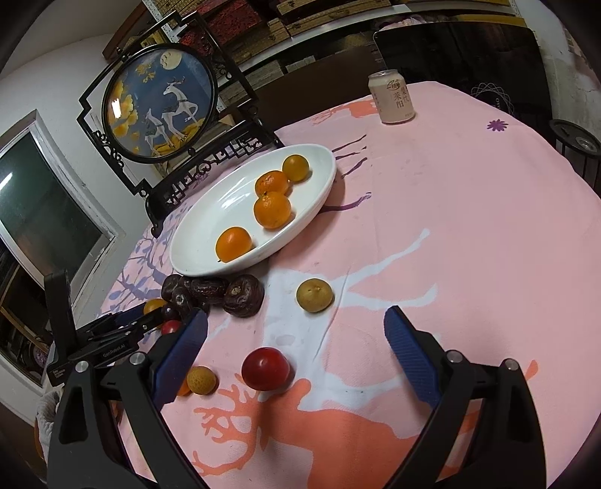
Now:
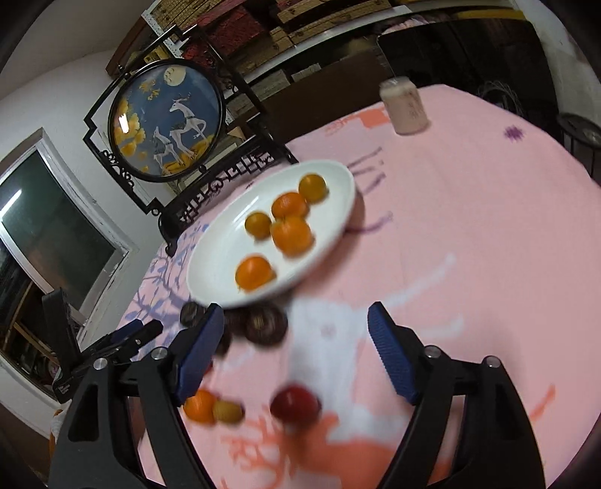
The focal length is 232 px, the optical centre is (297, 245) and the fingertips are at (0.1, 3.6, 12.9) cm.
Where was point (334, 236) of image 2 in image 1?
[312, 210]
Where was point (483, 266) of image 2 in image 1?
[458, 243]
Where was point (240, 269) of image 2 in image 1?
[220, 240]
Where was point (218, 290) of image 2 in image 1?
[199, 264]
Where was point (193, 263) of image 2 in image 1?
[177, 241]
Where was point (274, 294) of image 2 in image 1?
[252, 262]
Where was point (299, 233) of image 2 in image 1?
[279, 207]
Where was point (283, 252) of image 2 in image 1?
[263, 226]
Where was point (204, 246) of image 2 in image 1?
[188, 224]
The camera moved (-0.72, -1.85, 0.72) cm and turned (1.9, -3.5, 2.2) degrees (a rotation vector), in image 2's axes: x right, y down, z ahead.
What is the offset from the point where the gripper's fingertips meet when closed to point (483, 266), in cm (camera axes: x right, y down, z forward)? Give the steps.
Match in image 1: (458, 243)
Lens distortion: too large to triangulate
Depth by eye ≈ 12.9 cm
Right of the camera ≈ 13.8 cm
Down from the camera ≈ 1.5 cm
Offset = (right, down, depth) − fingertips = (13.8, 1.5, 12.9) − (0.1, 3.6, 12.9) = (13.7, -2.1, 0.0) cm
Between the fingers? no
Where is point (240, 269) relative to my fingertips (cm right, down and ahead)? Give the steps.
Match in image 1: (220, 240)
Lens distortion: small
Without the rotation = (220, 240) rotated by (-1.9, 3.5, -2.2) degrees = (235, 250)
Disparity in y = 250 − 269 = -19 px
Pixels from centre = 250 − 245 = 5 px
Depth = (focal length × move down − pixels from centre × move ahead) / disparity = (232 × (-1.85) − 5 × 0.72) / (-19) = (-429.2 − 3.6) / (-19) = -432.8 / (-19) = 22.8 cm
Right of the camera ≈ -5.8 cm
Down from the camera ≈ 2.4 cm
Offset = (right, down, depth) − fingertips = (-5.8, 2.4, 22.8) − (0.1, 3.6, 12.9) = (-5.9, -1.2, 9.9) cm
Between the fingers? no
